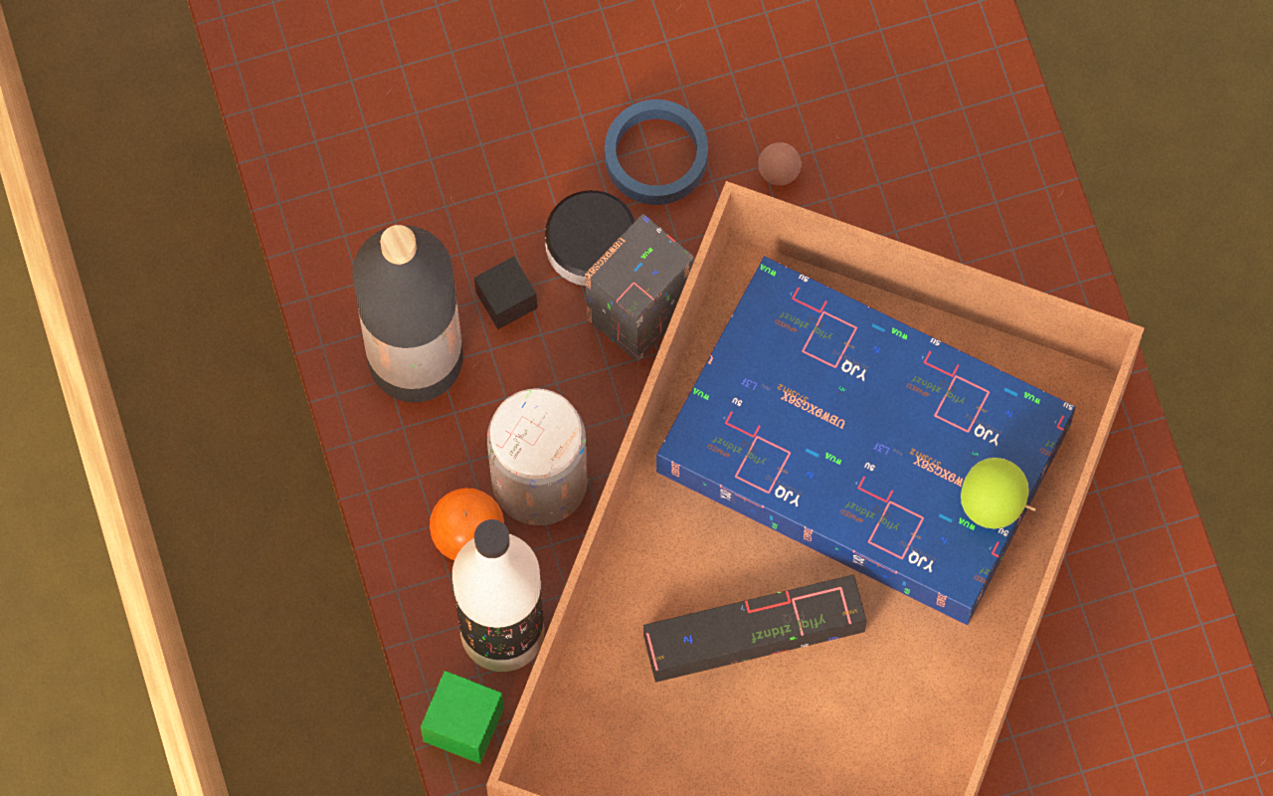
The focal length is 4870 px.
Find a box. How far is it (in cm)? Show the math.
Location: (754, 628)
Endpoints: (648, 653), (861, 602)
Span in the image = √((861 - 648)² + (653 - 602)²) = 219 px
Real span ≈ 19.7 cm
Depth = focal length · real span / span in the image = 4870 · 19.7 / 219 = 438.1 cm
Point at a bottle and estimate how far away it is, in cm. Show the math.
Location: (498, 599)
Endpoints: (455, 599), (540, 591)
Span in the image = √((540 - 455)² + (599 - 591)²) = 85 px
Real span ≈ 7.4 cm
Depth = focal length · real span / span in the image = 4870 · 7.4 / 85 = 424.0 cm
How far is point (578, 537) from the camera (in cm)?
443.7
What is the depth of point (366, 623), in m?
5.309
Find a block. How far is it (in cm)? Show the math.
Location: (462, 716)
Endpoints: (449, 750), (476, 683)
Span in the image = √((476 - 449)² + (750 - 683)²) = 72 px
Real span ≈ 6.5 cm
Depth = focal length · real span / span in the image = 4870 · 6.5 / 72 = 439.7 cm
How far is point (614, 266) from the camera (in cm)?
438.4
